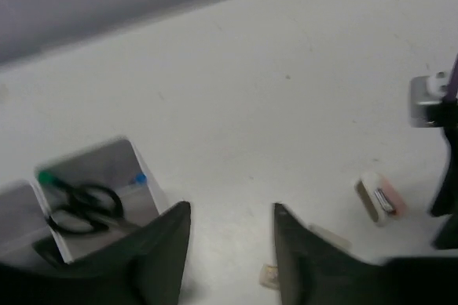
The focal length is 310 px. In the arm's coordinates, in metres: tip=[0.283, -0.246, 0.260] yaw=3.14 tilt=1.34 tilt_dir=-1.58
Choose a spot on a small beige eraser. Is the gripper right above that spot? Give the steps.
Small beige eraser: pixel (269, 276)
Spot straight below the gripper: (235, 278)
Error right in the image ≈ 0.039 m
Error up in the image ≈ 0.001 m
Image right, in the arm's axes = (cos(yaw), sin(yaw)) = (cos(3.14), sin(3.14)) = (-1.000, 0.002)
Image up, in the arm's axes = (-sin(yaw), cos(yaw)) = (-0.002, -1.000)
Move = error right * image right + error up * image up = 0.039 * (-1.000, 0.002) + 0.001 * (-0.002, -1.000) = (-0.039, -0.001) m
Target = tip + move = (0.283, -0.246) + (-0.039, -0.001) = (0.244, -0.247) m
Length of the move = sqrt((-0.039)^2 + (-0.001)^2) = 0.039 m
Lined up (within 0.02 m)? 0.039 >= 0.02, so no
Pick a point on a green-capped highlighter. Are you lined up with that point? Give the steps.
Green-capped highlighter: pixel (45, 176)
Spot straight below the gripper: (235, 278)
Error right in the image ≈ -0.181 m
Error up in the image ≈ 0.076 m
Image right, in the arm's axes = (cos(yaw), sin(yaw)) = (cos(3.14), sin(3.14)) = (-1.000, 0.002)
Image up, in the arm's axes = (-sin(yaw), cos(yaw)) = (-0.002, -1.000)
Move = error right * image right + error up * image up = -0.181 * (-1.000, 0.002) + 0.076 * (-0.002, -1.000) = (0.181, -0.076) m
Target = tip + move = (0.283, -0.246) + (0.181, -0.076) = (0.464, -0.322) m
Length of the move = sqrt(0.181^2 + (-0.076)^2) = 0.196 m
Lined up (within 0.02 m)? 0.196 >= 0.02, so no
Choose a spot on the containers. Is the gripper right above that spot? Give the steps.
Containers: pixel (114, 168)
Spot straight below the gripper: (235, 278)
Error right in the image ≈ -0.128 m
Error up in the image ≈ 0.098 m
Image right, in the arm's axes = (cos(yaw), sin(yaw)) = (cos(3.14), sin(3.14)) = (-1.000, 0.002)
Image up, in the arm's axes = (-sin(yaw), cos(yaw)) = (-0.002, -1.000)
Move = error right * image right + error up * image up = -0.128 * (-1.000, 0.002) + 0.098 * (-0.002, -1.000) = (0.128, -0.098) m
Target = tip + move = (0.283, -0.246) + (0.128, -0.098) = (0.411, -0.344) m
Length of the move = sqrt(0.128^2 + (-0.098)^2) = 0.161 m
Lined up (within 0.02 m)? 0.161 >= 0.02, so no
